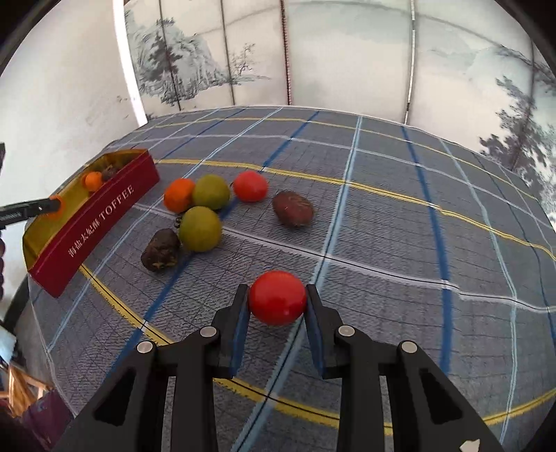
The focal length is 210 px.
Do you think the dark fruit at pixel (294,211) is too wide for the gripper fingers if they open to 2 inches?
Nope
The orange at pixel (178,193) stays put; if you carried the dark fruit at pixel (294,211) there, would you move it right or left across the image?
Left
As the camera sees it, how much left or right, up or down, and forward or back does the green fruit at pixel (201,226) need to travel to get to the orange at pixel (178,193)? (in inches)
Left by 1.6 inches, then up by 1.4 inches, then forward by 1.4 inches
